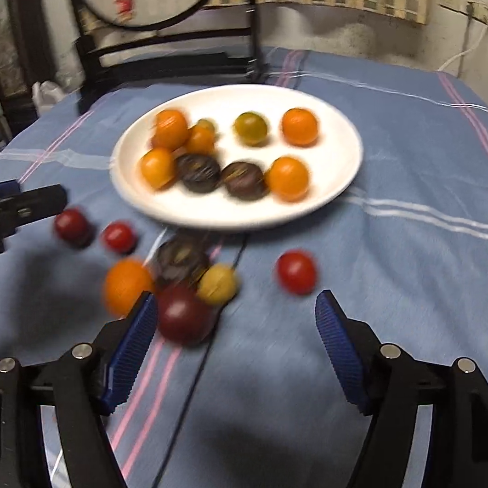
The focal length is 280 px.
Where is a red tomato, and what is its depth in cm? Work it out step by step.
Pixel: (296, 269)
Edge pixels: (289, 251), (304, 294)
Apparent size = √((304 − 289)² + (294 − 251)²) = 46 px
Actual size ≈ 3.1 cm
Depth = focal length × actual size ÷ apparent size = 280 × 3.1 ÷ 46 = 18.9 cm
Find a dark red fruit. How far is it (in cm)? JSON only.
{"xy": [186, 319], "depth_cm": 15.6}
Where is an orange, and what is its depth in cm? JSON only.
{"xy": [127, 279], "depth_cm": 16.9}
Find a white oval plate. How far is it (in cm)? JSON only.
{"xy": [334, 159], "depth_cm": 27.6}
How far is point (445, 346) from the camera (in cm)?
14.6
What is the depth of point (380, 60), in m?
0.86
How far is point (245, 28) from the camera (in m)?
0.36
